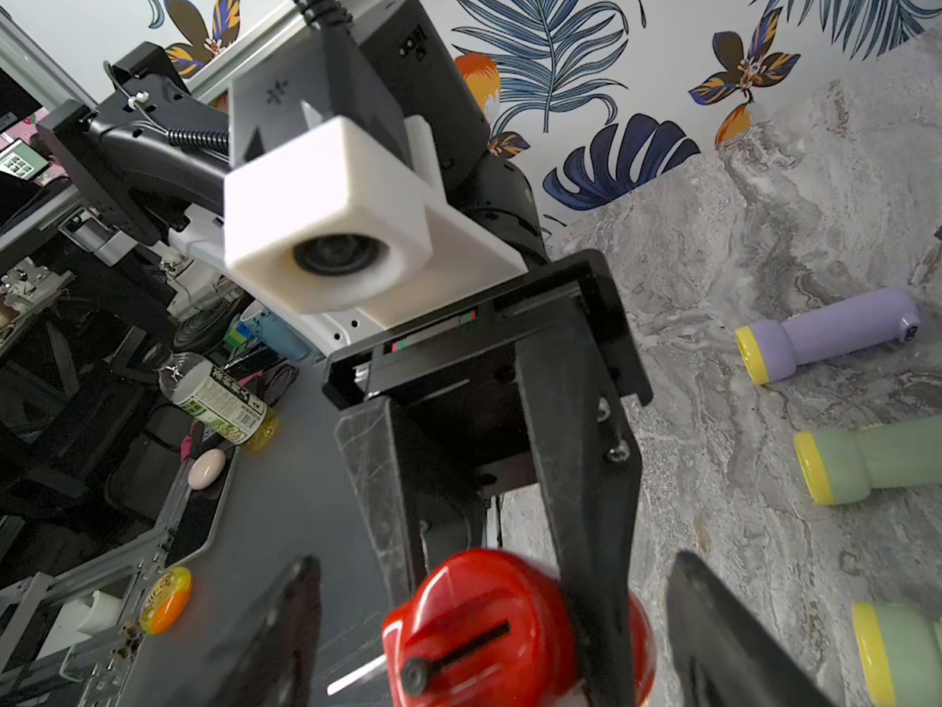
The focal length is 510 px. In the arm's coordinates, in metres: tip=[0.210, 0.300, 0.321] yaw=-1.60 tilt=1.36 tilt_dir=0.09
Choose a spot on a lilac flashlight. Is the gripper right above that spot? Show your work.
Lilac flashlight: at (870, 319)
Going straight down, the gripper lands at: (525, 607)
Offset right in the picture ~ 0.172 m
Offset up in the picture ~ 0.246 m
Picture right, in the arm's axes = (cos(yaw), sin(yaw)) = (cos(-1.60), sin(-1.60)) = (-0.029, -1.000)
Picture up, in the arm's axes = (-sin(yaw), cos(yaw)) = (1.000, -0.029)
Move = offset right * picture right + offset up * picture up = 0.172 * (-0.029, -1.000) + 0.246 * (1.000, -0.029) = (0.241, -0.179) m
Target = tip + move = (0.210, 0.300) + (0.241, -0.179) = (0.451, 0.121) m
Length of the move = sqrt(0.241**2 + (-0.179)**2) = 0.300 m
Lined up (within 0.02 m)? 0.300 >= 0.02, so no
